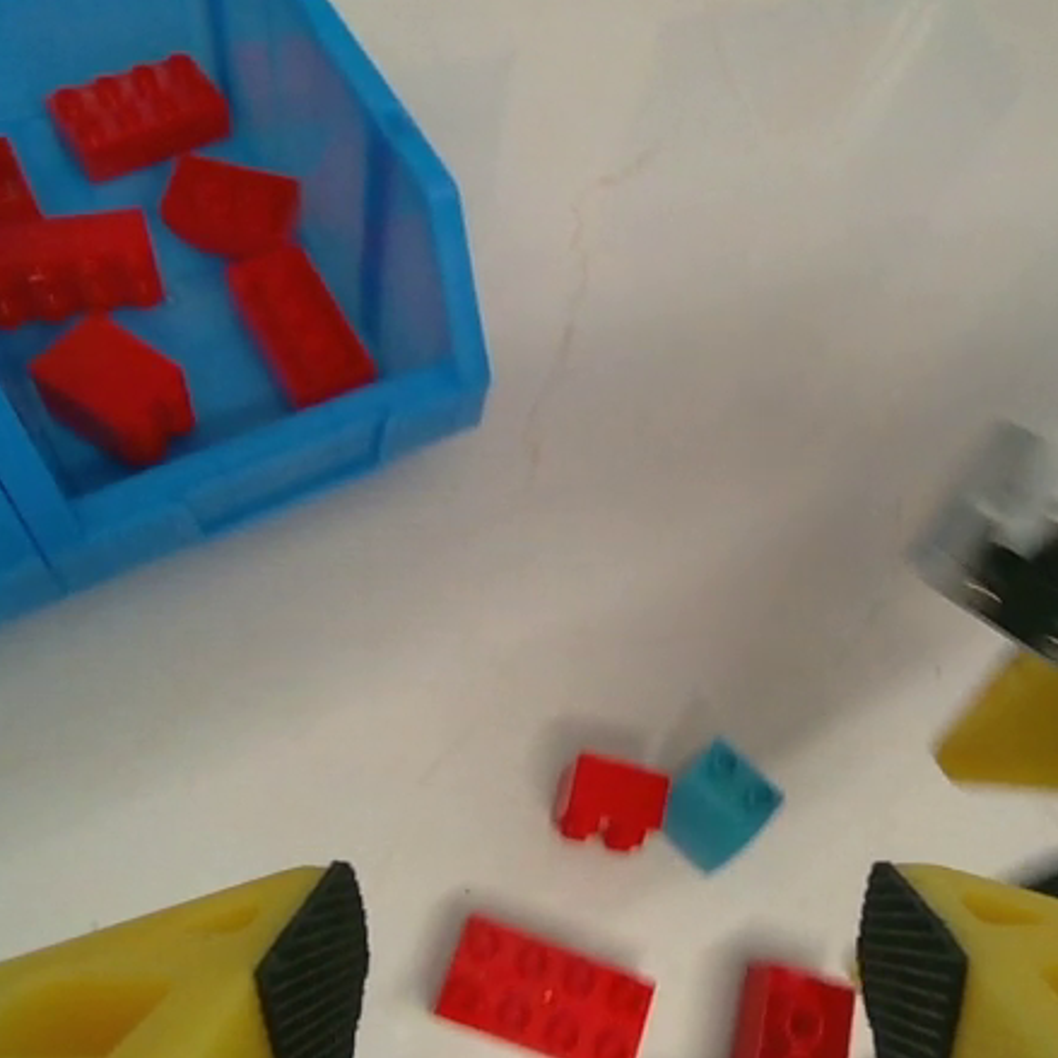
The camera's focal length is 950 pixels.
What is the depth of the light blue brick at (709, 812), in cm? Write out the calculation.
Actual size ≈ 3.8 cm
Opposite edges: (677, 845), (752, 770)
Size in pixels = √((752 - 677)² + (845 - 770)²) = 106 px
Distance = focal length × actual size / size in pixels = 950 × 3.8 / 106 = 34.1 cm
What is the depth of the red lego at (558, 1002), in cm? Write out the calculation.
Actual size ≈ 6.3 cm
Opposite edges: (451, 962), (640, 1033)
Size in pixels = √((640 - 451)² + (1033 - 962)²) = 202 px
Distance = focal length × actual size / size in pixels = 950 × 6.3 / 202 = 29.6 cm
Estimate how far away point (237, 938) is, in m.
0.075
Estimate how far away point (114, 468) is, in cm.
34.3
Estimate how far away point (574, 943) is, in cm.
31.6
